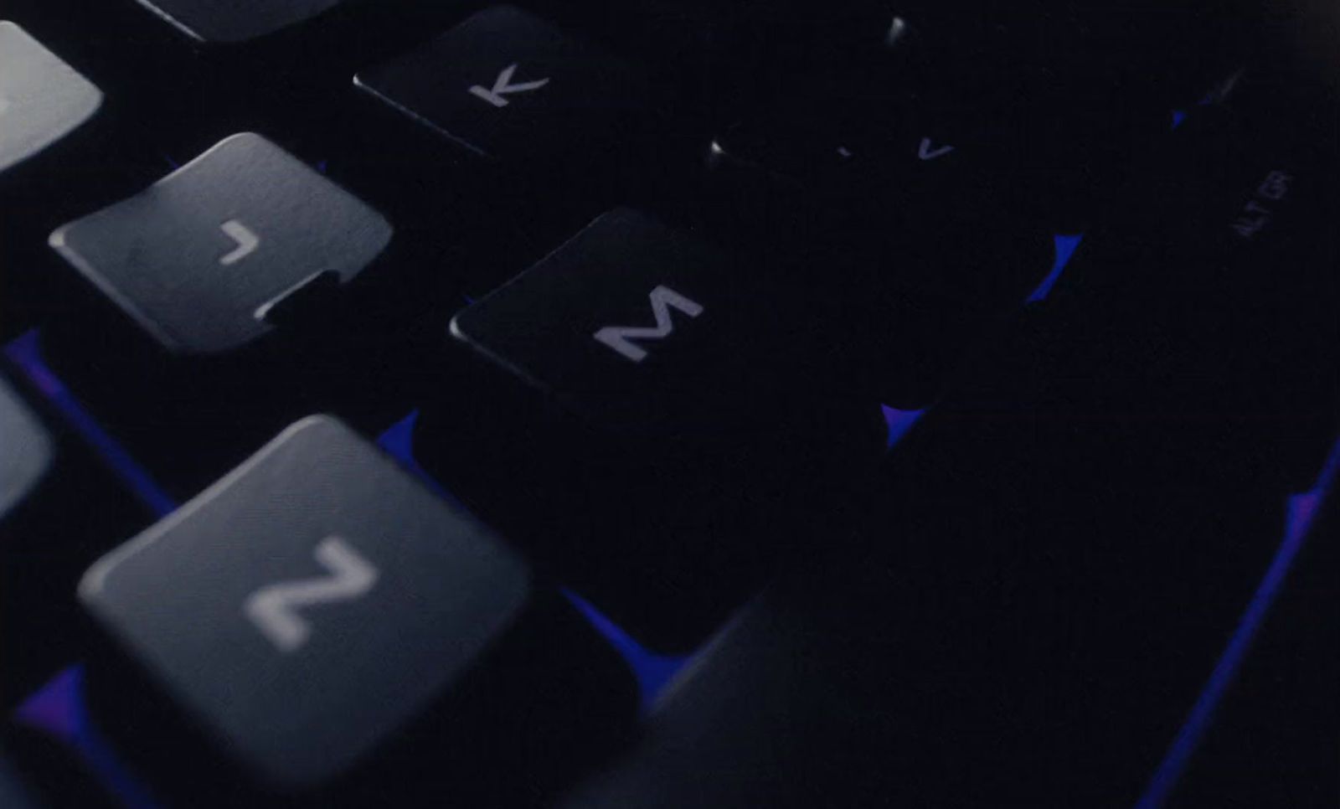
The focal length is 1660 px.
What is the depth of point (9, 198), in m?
0.08
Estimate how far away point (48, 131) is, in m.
0.08
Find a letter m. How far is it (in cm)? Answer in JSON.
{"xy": [649, 332], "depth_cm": 7.2}
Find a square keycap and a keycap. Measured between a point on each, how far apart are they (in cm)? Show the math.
Square keycap: at (308, 601), depth ~ 6.3 cm
Keycap: at (647, 422), depth ~ 6.8 cm
Gap across the image ~ 1.5 cm
Depth gap = 6.8 - 6.3 = 0.5 cm
Straight-line distance = sqrt(gap across the image**2 + depth gap**2) = sqrt(1.5**2 + 0.5**2) = 1.6 cm
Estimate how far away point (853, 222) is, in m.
0.07
